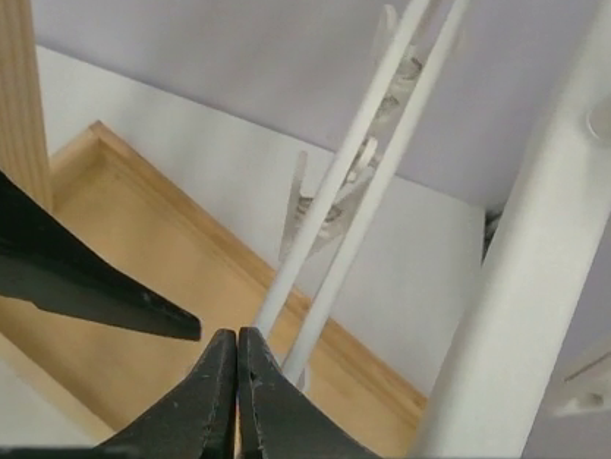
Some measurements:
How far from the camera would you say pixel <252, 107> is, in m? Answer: Roughly 0.691m.
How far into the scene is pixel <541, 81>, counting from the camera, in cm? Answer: Pixel <541, 81> sits about 57.7cm away.
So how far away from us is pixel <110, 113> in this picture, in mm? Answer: Depth: 653mm.
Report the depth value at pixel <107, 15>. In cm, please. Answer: I'd estimate 60.3cm.
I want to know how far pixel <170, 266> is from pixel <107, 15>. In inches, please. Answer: It comes to 10.9in.
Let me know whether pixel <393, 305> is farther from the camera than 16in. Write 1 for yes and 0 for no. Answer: 1
